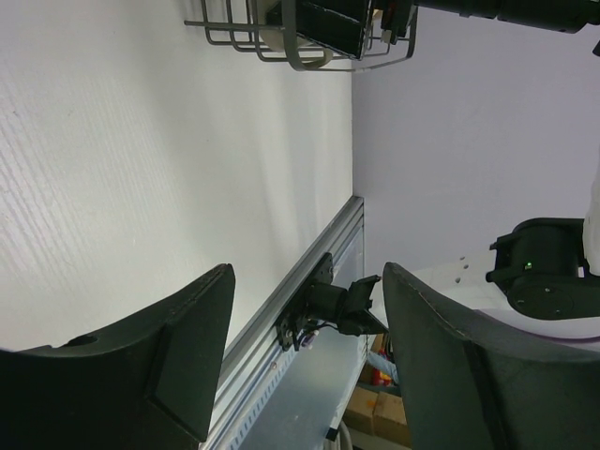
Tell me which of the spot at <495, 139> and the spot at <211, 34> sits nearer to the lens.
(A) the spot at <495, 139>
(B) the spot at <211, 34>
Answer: B
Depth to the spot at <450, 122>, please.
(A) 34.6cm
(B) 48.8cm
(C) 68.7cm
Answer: C
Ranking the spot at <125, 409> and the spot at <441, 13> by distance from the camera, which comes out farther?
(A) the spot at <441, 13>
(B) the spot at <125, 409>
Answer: A
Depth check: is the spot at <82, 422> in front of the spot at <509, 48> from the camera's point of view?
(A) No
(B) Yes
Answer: B
